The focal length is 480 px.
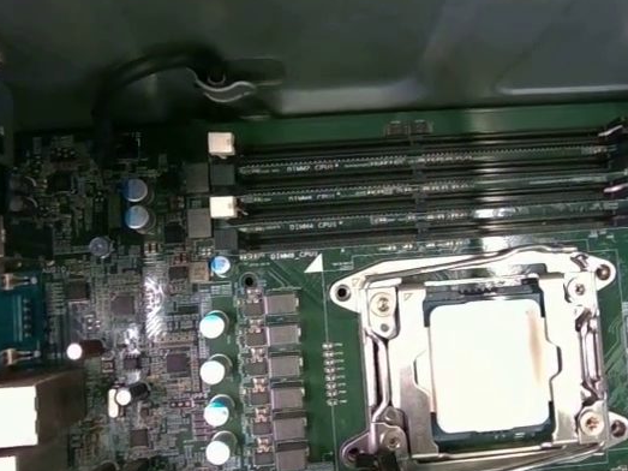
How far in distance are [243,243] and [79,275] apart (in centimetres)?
5.8

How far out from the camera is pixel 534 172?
0.545 ft

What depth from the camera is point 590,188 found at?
16.4cm

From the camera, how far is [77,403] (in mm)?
156

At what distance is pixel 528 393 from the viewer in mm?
153

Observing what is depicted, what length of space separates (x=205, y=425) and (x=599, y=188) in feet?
0.528

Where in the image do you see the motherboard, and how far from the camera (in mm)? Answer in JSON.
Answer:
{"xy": [136, 326], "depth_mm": 164}

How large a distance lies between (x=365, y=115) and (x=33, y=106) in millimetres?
107

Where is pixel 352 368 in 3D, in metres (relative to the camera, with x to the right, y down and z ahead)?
(0.013, 0.046, 0.161)

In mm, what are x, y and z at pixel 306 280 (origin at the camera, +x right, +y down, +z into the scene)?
(-2, 16, 165)

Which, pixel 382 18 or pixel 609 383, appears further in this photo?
pixel 609 383

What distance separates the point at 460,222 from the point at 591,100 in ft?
0.219

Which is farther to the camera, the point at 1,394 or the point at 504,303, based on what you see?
the point at 504,303

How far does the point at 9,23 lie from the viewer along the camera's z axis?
0.112 m

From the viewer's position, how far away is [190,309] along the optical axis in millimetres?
164

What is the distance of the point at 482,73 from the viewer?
150 millimetres

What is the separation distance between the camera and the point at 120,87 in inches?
5.18
